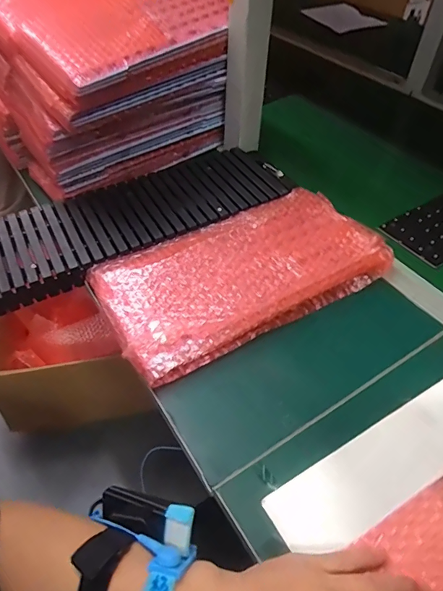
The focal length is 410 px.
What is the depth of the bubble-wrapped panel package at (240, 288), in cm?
47.7
